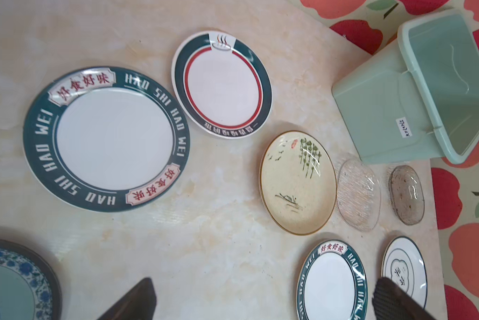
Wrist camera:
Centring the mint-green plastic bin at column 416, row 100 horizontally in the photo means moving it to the left.
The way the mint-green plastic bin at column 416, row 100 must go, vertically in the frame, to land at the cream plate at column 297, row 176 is down.
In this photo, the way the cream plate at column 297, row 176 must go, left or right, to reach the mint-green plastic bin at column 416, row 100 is right.
